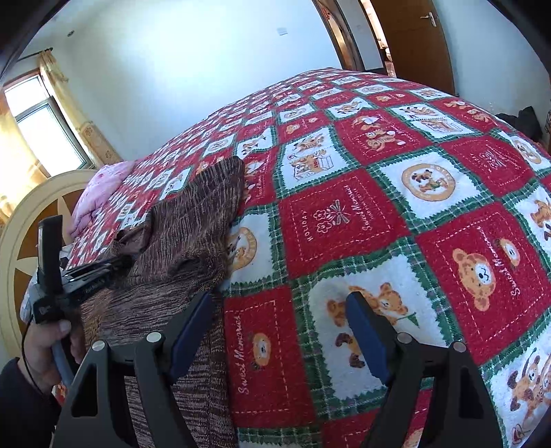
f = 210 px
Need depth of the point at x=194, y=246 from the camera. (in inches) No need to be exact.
Maybe 8 inches.

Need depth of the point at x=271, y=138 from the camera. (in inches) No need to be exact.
It's about 14 inches away.

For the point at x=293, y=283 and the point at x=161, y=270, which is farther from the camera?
Probably the point at x=161, y=270.

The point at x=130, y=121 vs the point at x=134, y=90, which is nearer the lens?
The point at x=134, y=90 is in front.

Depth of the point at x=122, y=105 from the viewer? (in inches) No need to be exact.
Roughly 58 inches from the viewpoint.

